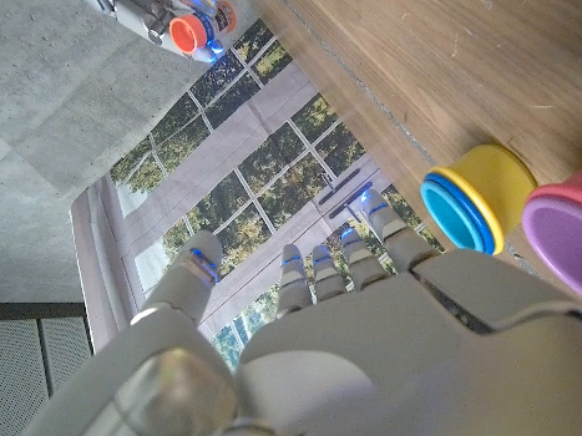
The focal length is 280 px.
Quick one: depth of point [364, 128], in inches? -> The depth is 22.6 in.
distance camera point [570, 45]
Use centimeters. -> About 12.1 cm.
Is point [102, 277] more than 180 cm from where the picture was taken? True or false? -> False
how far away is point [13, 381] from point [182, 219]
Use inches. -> Roughly 46.2 in in a straight line.
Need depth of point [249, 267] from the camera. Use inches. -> Approximately 28.8 in.
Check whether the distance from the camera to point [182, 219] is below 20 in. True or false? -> False
